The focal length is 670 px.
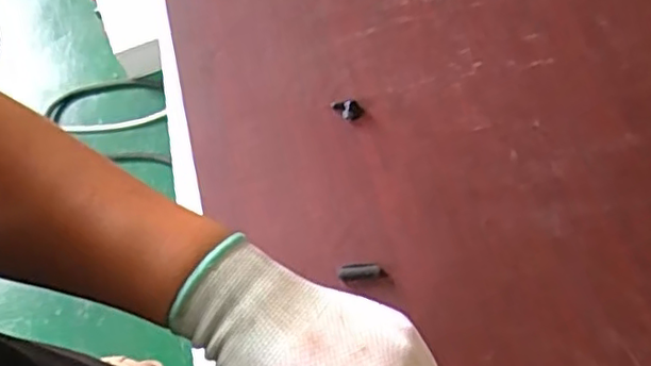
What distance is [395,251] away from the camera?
667mm

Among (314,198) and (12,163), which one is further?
(314,198)

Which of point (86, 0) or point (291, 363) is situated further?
point (86, 0)

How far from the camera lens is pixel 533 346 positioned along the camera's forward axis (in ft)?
2.029

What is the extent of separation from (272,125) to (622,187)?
0.368 meters

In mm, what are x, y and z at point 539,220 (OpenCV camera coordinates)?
(215, 38, 672)

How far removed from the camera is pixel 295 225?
0.680 metres

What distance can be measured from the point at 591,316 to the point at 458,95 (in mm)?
268

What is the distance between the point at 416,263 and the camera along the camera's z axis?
661mm

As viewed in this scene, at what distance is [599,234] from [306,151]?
1.007 ft

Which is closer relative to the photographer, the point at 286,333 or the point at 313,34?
the point at 286,333

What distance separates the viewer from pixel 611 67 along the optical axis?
73.1cm

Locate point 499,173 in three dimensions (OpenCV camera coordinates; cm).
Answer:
(18.0, -0.9, 69.4)

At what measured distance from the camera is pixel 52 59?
163.8 centimetres

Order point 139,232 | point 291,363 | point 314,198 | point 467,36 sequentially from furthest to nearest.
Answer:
point 467,36
point 314,198
point 139,232
point 291,363

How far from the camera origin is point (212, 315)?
321mm

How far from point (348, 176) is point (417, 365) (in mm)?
407

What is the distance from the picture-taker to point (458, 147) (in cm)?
70.9

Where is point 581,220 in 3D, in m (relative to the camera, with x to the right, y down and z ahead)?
(0.254, 0.038, 0.667)

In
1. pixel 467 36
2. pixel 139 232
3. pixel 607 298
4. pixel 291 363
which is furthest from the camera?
pixel 467 36

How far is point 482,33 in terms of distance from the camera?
768 millimetres

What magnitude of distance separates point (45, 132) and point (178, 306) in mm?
115

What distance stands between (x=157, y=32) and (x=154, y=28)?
1.3 cm
